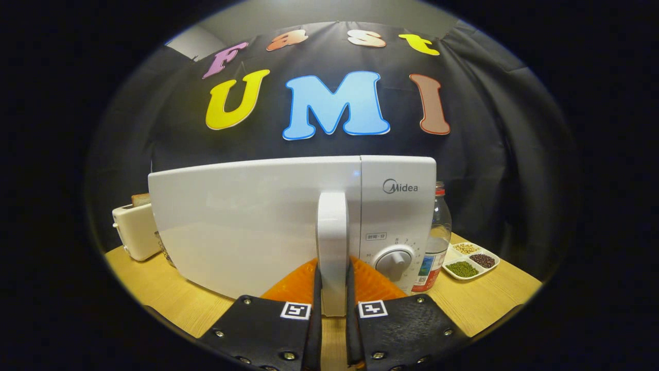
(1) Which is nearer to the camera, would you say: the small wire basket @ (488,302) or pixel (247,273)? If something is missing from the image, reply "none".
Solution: none
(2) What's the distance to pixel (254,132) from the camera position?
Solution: Roughly 0.493 m.
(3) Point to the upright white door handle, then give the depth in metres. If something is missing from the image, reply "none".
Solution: (333,242), 0.114 m
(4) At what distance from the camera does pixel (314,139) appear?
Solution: Maybe 0.488 m.
